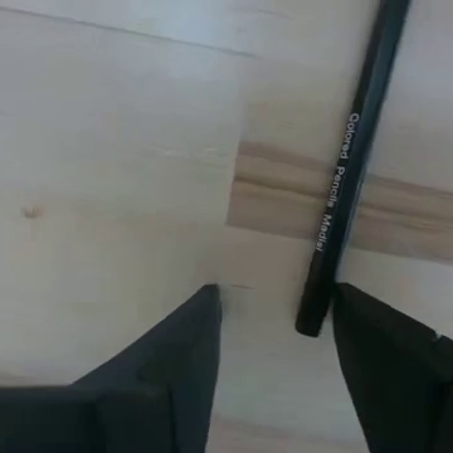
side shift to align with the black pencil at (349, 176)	2 cm to the right
